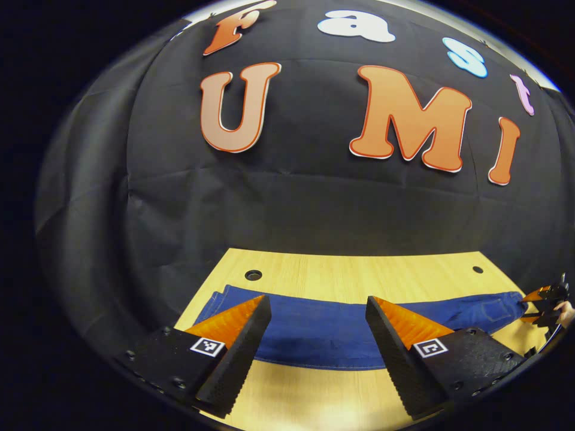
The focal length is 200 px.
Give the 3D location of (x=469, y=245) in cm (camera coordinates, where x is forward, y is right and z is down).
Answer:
(54.2, 78.6, 15.1)

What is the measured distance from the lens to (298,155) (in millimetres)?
492

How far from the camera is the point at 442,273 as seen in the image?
1.618 feet

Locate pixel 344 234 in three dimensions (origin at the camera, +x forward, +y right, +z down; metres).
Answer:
(0.591, 0.182, 0.069)

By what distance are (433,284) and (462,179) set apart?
1.388 feet

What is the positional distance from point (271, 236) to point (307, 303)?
0.277m

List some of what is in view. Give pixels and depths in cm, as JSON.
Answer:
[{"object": "wooden table", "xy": [350, 272], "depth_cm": 56.6}]

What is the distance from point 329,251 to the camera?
631 millimetres

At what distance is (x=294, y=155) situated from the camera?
0.492 meters

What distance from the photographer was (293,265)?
61.5cm

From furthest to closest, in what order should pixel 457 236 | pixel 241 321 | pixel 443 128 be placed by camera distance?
pixel 457 236
pixel 443 128
pixel 241 321

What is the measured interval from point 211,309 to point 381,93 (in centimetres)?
76.5

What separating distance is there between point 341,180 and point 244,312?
0.468 meters

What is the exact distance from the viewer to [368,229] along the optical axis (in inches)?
22.54

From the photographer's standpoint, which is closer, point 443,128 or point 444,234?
point 443,128

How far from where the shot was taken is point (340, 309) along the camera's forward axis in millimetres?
412

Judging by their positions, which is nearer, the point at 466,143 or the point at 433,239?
the point at 466,143

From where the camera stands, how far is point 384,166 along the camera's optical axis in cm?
46.9
